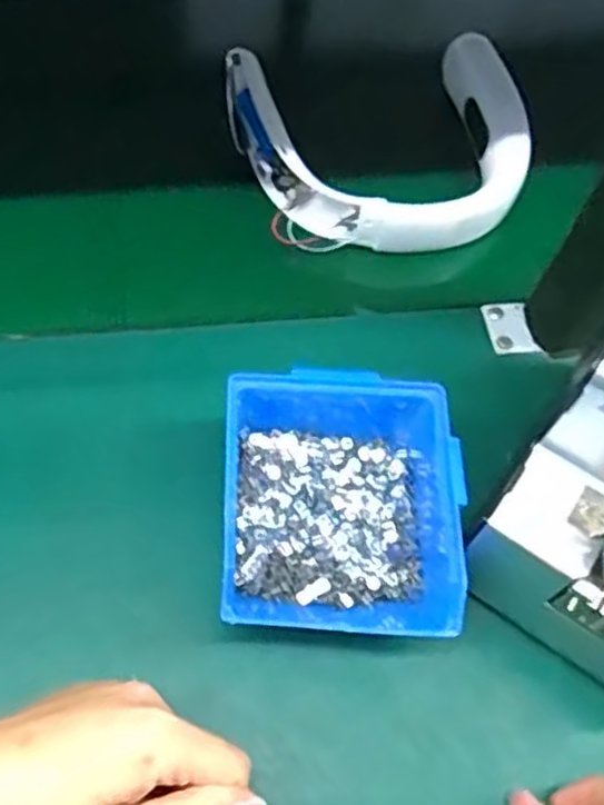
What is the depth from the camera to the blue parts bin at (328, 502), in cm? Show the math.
Edges: (342, 371), (342, 632)
True span across the line of sight: about 14.5 cm
Span in pixels = 632 - 371 = 261 px
Focal length: about 780 px
Depth = focal length * true span / span in pixels = 780 * 14.5 / 261 = 43.3 cm
